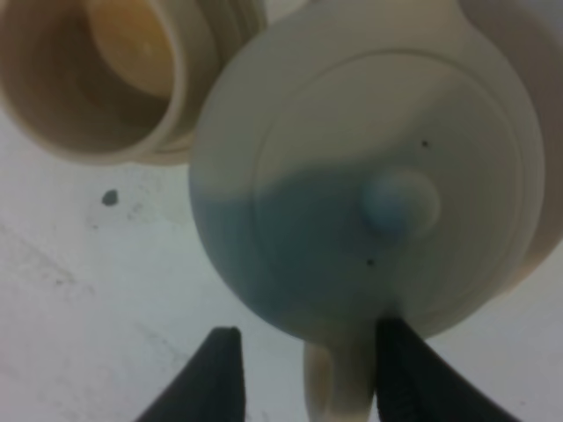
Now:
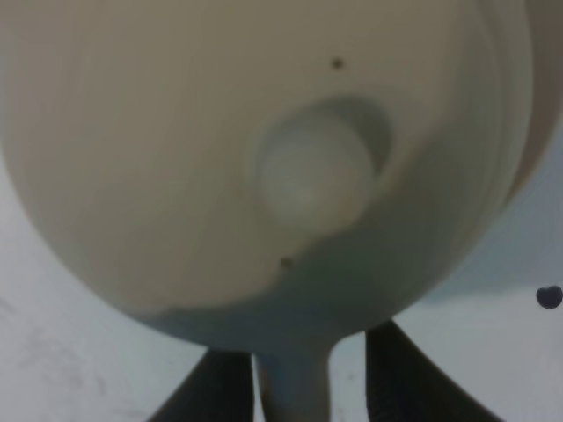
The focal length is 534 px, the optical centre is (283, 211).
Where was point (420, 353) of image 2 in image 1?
on the gripper
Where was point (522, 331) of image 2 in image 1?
out of view
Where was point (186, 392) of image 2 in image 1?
on the gripper
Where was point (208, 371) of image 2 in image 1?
on the gripper
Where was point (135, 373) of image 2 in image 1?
[289, 406]
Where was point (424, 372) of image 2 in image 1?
on the gripper
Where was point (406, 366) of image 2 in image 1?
on the gripper
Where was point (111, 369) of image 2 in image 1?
[271, 405]
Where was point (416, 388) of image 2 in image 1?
on the gripper
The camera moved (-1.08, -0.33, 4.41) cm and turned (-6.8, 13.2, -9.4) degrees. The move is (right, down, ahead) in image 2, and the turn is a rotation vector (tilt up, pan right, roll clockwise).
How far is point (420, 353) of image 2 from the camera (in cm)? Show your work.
In image 1: it moves with the camera, so can't triangulate
Estimated depth ≈ 9.8 cm
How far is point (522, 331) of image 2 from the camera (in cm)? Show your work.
In image 1: out of view, so can't triangulate
Estimated depth ≈ 16.2 cm
